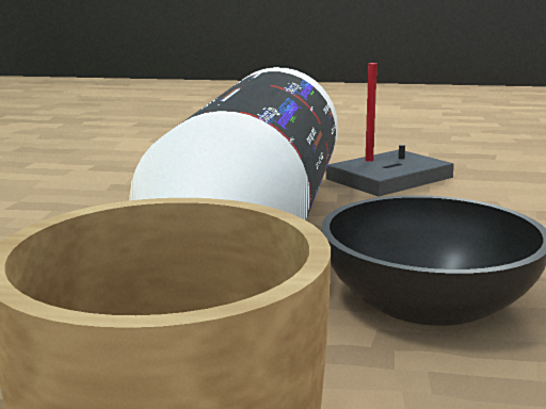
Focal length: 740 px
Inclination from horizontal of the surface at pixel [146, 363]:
89 deg
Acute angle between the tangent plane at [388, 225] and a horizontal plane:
65 deg
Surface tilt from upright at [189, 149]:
63 deg
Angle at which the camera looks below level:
18 deg
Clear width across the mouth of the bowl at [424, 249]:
3.1 inches
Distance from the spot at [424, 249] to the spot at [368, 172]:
4.7 inches
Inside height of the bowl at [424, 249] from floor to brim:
1.0 inches
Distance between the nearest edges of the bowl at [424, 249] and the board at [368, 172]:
3.6 inches
